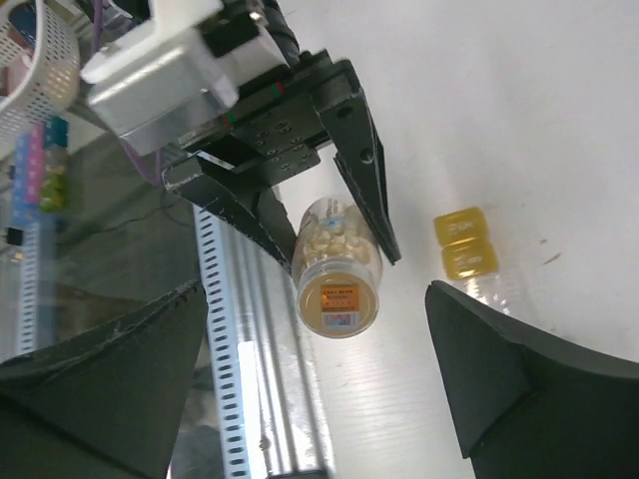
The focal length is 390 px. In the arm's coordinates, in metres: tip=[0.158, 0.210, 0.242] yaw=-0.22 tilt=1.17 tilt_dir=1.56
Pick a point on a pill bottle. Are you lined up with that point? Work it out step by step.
Pill bottle: at (335, 258)
Where the gripper would land, going straight down: (354, 297)
Gap right in the image ≈ -0.009 m
Gap up in the image ≈ 0.019 m
Image right, in the arm's axes = (cos(yaw), sin(yaw)) = (cos(-0.22), sin(-0.22)) = (0.976, -0.218)
Image up, in the arm's axes = (-sin(yaw), cos(yaw)) = (0.218, 0.976)
Move = gap right * image right + gap up * image up = -0.009 * (0.976, -0.218) + 0.019 * (0.218, 0.976) = (-0.005, 0.021) m
Goal = tip + move = (0.158, 0.210) + (-0.005, 0.021) = (0.153, 0.231) m
Distance to move = sqrt((-0.005)^2 + 0.021^2) = 0.022 m
Lined up (within 0.02 m)? 0.022 >= 0.02, so no
